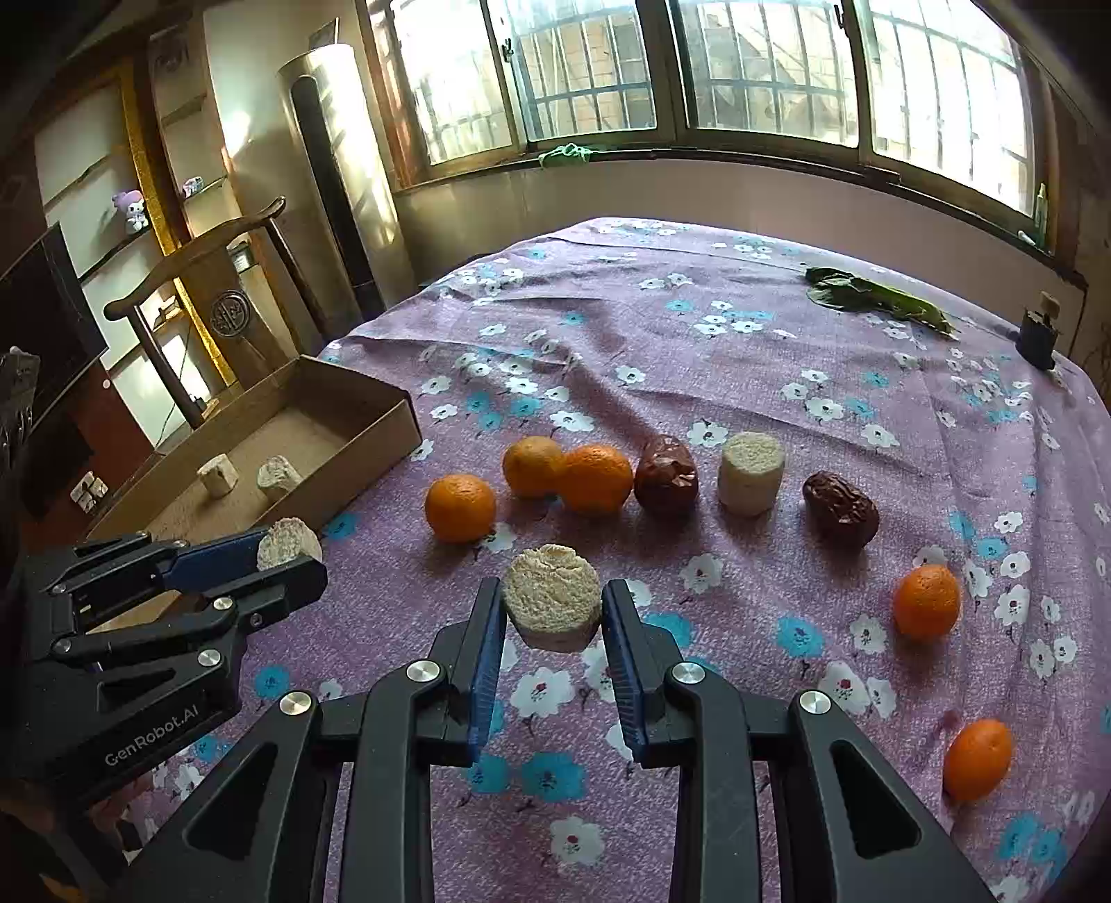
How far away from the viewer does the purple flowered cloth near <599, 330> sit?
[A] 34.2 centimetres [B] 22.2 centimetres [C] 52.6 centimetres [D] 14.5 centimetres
A

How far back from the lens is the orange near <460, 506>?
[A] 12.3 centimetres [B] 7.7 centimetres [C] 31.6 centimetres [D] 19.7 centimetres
D

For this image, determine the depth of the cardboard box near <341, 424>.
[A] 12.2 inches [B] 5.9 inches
A

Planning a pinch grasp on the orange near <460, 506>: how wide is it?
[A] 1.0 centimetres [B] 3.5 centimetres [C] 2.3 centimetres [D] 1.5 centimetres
B

